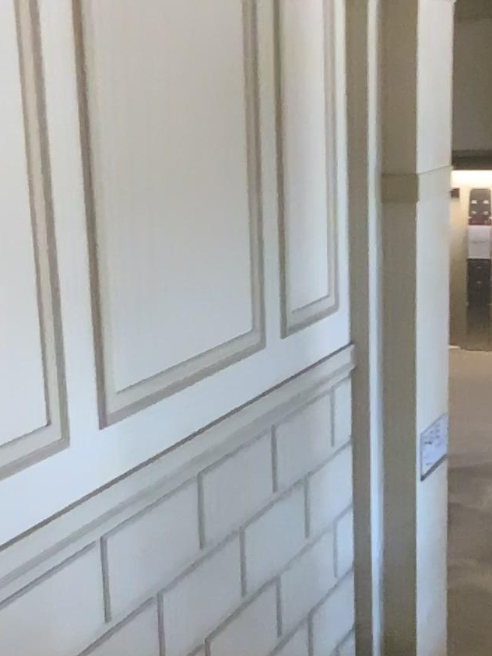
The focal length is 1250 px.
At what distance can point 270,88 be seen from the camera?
4879 mm

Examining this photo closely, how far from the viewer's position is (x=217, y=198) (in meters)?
4.51

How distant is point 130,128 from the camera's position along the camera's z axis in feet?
12.9

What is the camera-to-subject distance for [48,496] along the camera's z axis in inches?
141

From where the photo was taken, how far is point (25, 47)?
11.0 feet

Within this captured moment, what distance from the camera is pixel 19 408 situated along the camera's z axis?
11.3ft

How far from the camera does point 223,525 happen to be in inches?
185

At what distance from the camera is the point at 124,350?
13.0ft

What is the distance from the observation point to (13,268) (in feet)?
11.1
